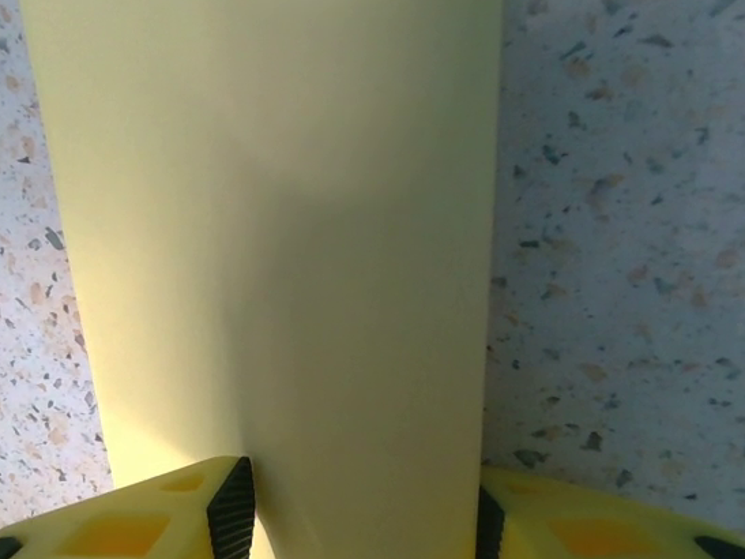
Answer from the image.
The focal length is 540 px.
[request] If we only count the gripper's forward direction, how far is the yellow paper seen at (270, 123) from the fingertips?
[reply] Approx. 1.3 centimeters.
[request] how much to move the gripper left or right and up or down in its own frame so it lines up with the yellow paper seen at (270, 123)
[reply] The gripper should go 1.3 centimeters to the left and 5.9 centimeters up.
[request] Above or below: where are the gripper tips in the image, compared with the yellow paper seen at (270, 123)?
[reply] The gripper tips appear below the yellow paper seen at (270, 123) in the image.
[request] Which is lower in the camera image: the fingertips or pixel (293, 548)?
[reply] In the camera image, pixel (293, 548) appears lower than the fingertips.
